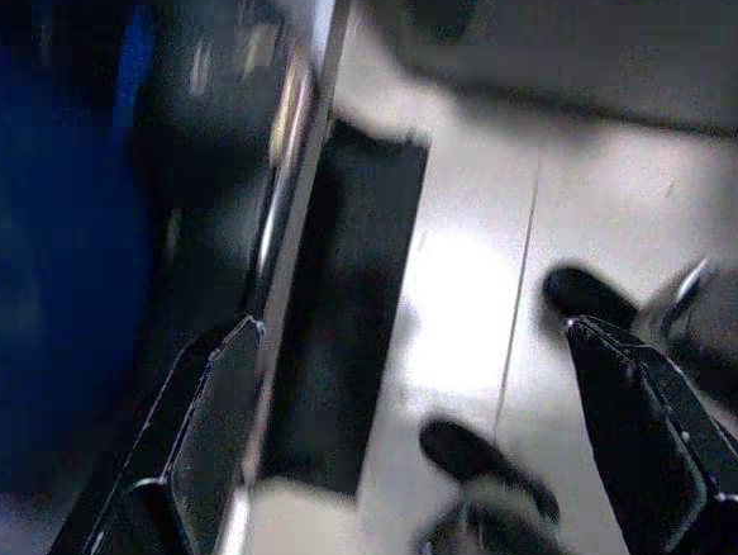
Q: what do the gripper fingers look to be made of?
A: black plastic or rubber, by the look
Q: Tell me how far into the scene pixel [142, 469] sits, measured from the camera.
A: About 2.7 inches
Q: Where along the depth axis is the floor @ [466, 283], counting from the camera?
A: About 27.3 inches
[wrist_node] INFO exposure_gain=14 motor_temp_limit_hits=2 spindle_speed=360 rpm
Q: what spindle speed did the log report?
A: The log reported a spindle speed of 360 rpm.
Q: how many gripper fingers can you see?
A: two
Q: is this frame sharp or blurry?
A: blurry, looks like motion blur
